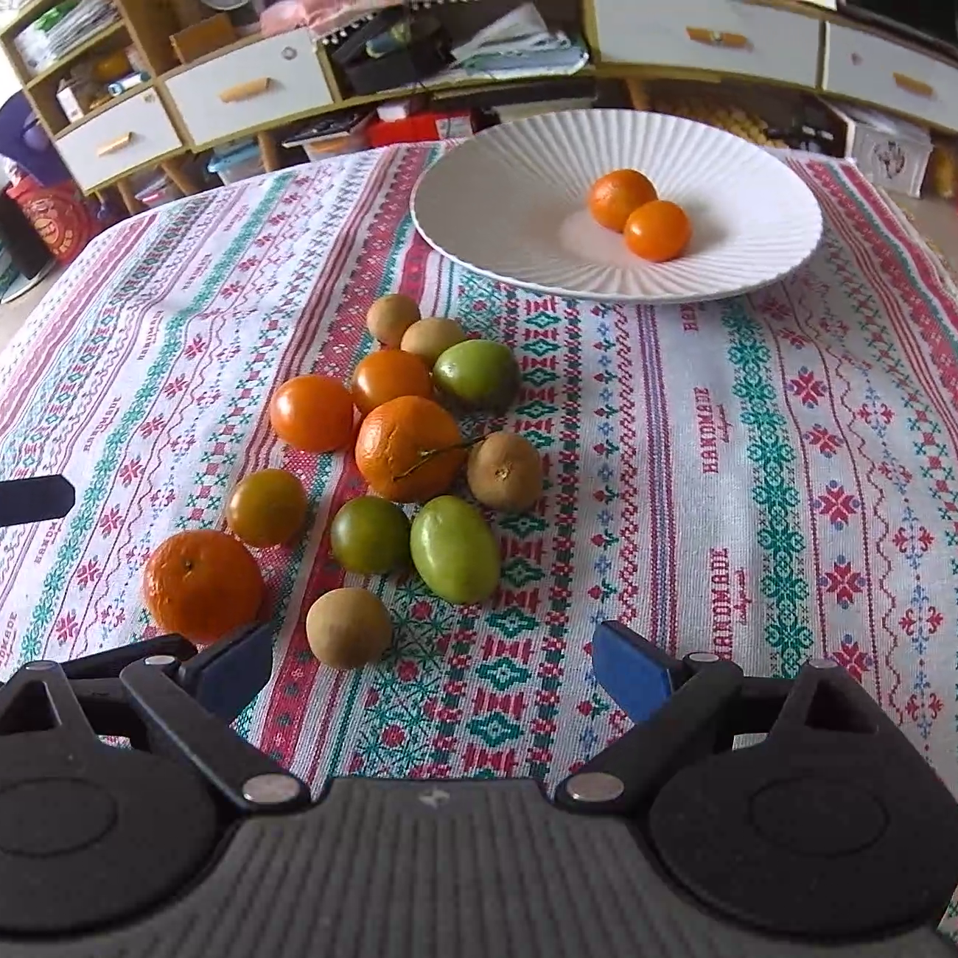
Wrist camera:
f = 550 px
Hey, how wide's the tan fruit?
roughly 0.03 m

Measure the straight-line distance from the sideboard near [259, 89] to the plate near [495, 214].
roughly 1.04 m

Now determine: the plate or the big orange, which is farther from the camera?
the plate

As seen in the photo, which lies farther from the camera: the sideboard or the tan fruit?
the sideboard

